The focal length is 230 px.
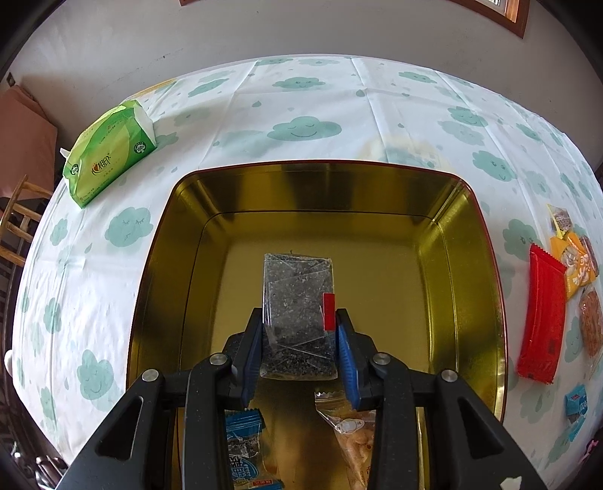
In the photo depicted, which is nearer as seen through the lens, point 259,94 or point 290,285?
point 290,285

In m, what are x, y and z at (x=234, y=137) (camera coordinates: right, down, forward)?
(-0.066, -0.121, 0.207)

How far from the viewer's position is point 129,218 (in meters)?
0.18

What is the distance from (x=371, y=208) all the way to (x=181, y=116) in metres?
0.28

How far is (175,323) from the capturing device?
0.407 feet

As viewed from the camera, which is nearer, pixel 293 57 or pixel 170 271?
pixel 170 271

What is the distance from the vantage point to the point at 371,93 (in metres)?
0.23

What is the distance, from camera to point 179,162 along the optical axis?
20.1 cm

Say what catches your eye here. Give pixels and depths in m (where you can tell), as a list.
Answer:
- long red snack wrapper [541, 313]
- small blue sweet packet [576, 403]
- open gold-lined metal tin [470, 241]: 0.105 m

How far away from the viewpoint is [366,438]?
8.5 centimetres

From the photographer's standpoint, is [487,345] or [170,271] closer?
[487,345]

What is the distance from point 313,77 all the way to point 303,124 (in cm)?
13.1

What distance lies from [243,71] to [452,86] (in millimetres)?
359

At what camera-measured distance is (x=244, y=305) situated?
139mm

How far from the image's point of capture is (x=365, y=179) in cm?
12.3

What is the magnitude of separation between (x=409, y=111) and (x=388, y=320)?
0.24 m

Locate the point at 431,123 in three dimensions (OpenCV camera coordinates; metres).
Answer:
(0.150, -0.152, 0.201)

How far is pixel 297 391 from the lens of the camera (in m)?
0.12
